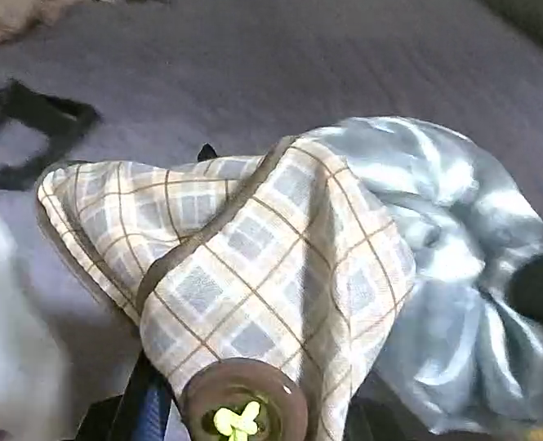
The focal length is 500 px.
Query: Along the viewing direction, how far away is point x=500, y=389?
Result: Point x=500, y=389 has a depth from the camera of 13.4 centimetres.
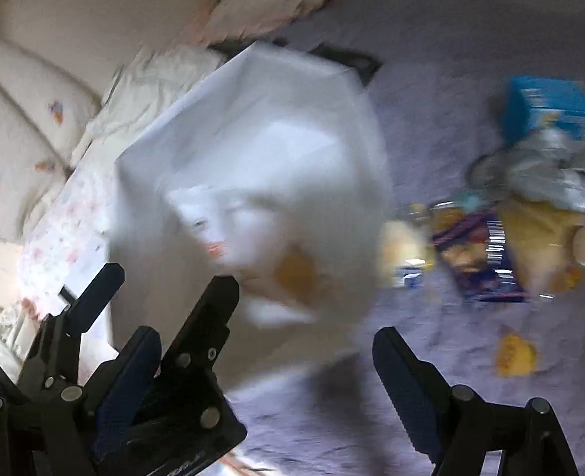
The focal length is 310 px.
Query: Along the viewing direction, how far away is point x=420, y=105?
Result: Point x=420, y=105 has a depth from the camera of 36.8 centimetres.
